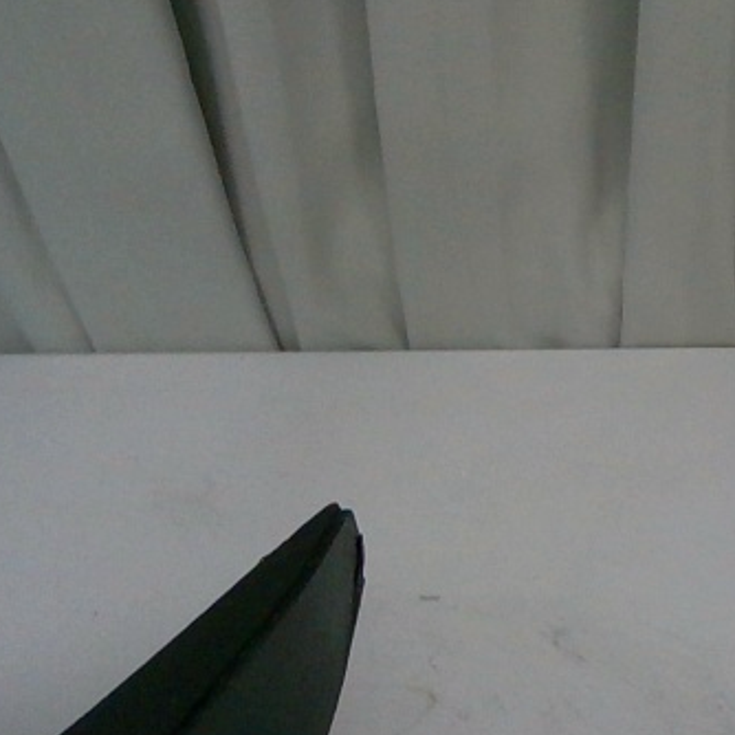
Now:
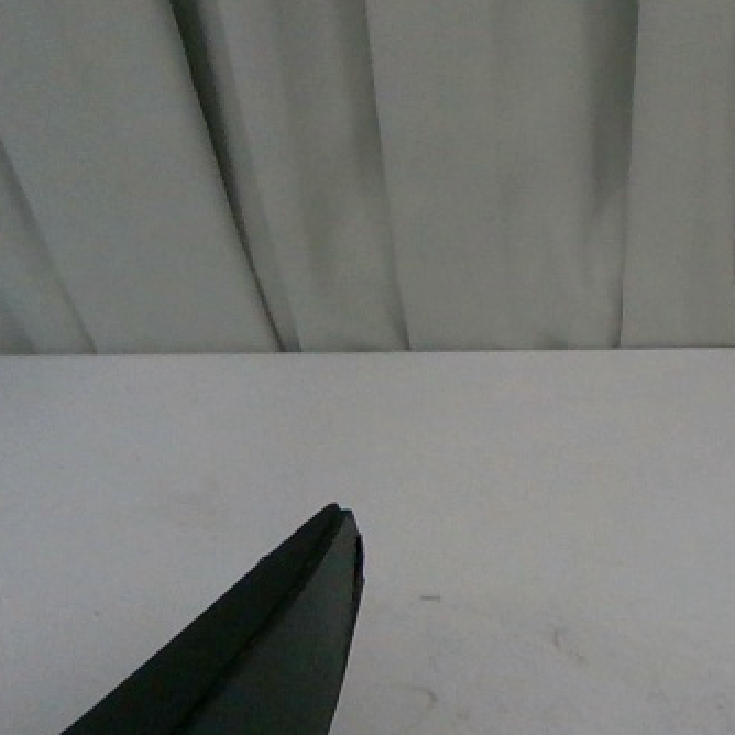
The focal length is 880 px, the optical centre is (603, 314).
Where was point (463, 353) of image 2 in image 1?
[462, 352]
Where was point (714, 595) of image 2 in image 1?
[714, 595]
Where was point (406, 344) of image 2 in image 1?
[405, 343]
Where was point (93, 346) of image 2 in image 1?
[91, 345]
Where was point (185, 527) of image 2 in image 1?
[184, 526]
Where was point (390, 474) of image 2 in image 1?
[390, 473]
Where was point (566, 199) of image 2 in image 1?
[566, 198]
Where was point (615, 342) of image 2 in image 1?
[614, 341]
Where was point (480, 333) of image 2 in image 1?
[480, 332]
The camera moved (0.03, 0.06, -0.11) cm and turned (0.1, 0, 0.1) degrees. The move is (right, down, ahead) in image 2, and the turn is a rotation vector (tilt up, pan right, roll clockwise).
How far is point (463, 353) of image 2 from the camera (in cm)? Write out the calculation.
Match in image 1: (462, 352)
Lens distortion: small
Corrected for the turn = (462, 352) rotated by (-0.1, 0, -0.1) degrees = (462, 354)
Parallax in x = 462 − 463 = -1 px, too small to triangulate
Depth ≈ 61.8 cm
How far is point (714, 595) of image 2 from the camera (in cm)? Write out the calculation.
Match in image 1: (714, 595)
Lens distortion: small
Corrected for the turn = (714, 595) rotated by (-0.1, 0, -0.1) degrees = (715, 596)
Parallax in x = 715 − 714 = 1 px, too small to triangulate
Depth ≈ 43.0 cm
